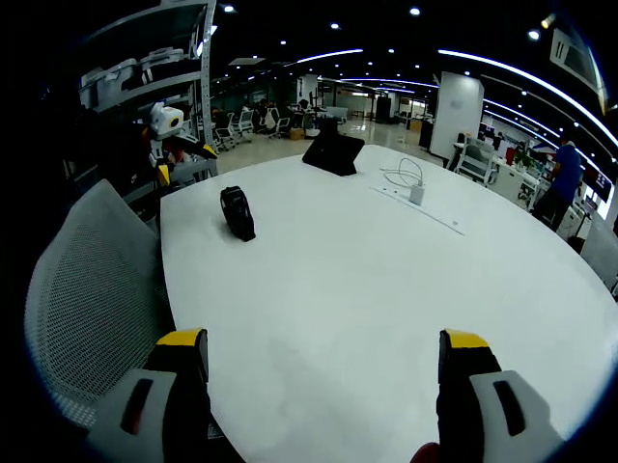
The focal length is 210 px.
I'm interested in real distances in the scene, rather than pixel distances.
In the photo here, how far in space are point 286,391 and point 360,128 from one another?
5.97 meters

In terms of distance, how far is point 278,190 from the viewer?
0.57m

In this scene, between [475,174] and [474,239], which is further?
[475,174]

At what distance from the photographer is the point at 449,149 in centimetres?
425.2

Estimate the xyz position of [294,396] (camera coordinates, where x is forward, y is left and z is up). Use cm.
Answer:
(17.2, 2.5, -17.4)

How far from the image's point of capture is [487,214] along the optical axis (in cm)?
52.2

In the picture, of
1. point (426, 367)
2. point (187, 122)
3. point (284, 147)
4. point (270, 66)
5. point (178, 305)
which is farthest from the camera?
point (270, 66)

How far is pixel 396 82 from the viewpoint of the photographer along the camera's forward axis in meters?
4.89

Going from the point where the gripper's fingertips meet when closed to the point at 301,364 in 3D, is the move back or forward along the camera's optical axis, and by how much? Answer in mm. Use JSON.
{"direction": "forward", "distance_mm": 80}

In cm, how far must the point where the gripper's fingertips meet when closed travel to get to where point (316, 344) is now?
12.3

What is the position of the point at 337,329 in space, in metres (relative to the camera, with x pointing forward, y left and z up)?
(0.244, -0.026, -0.119)

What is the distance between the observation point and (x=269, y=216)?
454 millimetres

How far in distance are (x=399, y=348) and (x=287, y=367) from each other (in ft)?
0.46

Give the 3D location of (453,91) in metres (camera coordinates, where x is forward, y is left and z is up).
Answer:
(3.379, -3.503, 3.761)

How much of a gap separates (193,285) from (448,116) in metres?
6.02

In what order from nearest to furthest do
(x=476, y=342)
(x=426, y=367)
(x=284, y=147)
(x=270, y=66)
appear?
(x=476, y=342) → (x=426, y=367) → (x=284, y=147) → (x=270, y=66)

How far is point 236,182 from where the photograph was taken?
62.1 cm

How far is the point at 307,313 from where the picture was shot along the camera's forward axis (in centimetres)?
26.4

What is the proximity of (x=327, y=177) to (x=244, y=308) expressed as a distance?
0.51 m

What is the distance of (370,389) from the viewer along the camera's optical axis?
0.585 feet

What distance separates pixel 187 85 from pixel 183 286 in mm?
1604

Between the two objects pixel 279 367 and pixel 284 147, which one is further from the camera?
pixel 284 147

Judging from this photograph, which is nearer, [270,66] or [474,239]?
[474,239]

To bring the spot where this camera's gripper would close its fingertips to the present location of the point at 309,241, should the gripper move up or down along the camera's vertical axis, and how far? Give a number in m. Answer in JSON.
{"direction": "up", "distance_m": 0.053}

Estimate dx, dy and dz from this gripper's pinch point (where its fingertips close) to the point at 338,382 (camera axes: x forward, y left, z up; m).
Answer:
(0.061, -0.020, -0.101)

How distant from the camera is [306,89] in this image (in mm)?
5230

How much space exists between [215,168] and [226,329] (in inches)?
43.49
